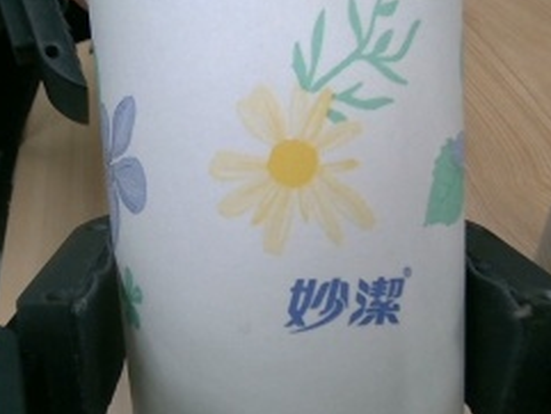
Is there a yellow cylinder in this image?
No

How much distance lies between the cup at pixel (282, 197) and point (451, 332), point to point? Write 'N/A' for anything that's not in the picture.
3.4cm

